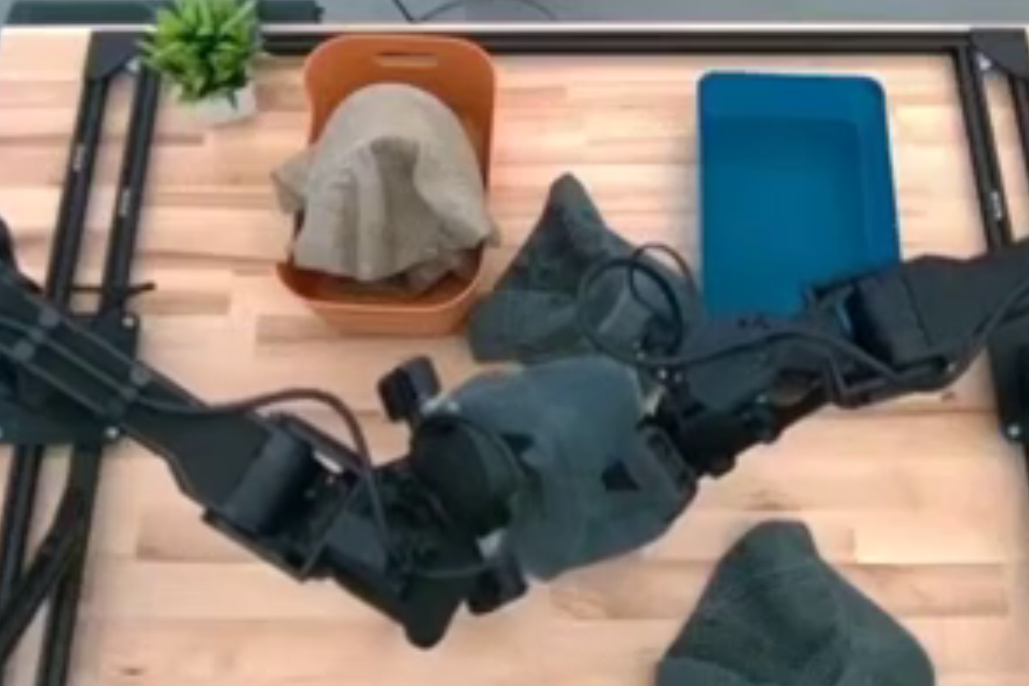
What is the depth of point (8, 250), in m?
0.685
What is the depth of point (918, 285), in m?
0.693
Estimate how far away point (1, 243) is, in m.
0.682
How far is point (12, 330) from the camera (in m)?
0.631
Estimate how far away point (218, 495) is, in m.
0.651
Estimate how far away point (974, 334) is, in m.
0.675
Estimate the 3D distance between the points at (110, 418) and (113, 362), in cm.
3.2
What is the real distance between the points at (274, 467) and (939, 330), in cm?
40.9
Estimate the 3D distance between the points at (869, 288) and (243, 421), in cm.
39.3
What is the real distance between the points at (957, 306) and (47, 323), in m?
0.539
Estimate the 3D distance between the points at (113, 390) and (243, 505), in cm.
10.1
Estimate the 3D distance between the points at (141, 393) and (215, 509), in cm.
8.0
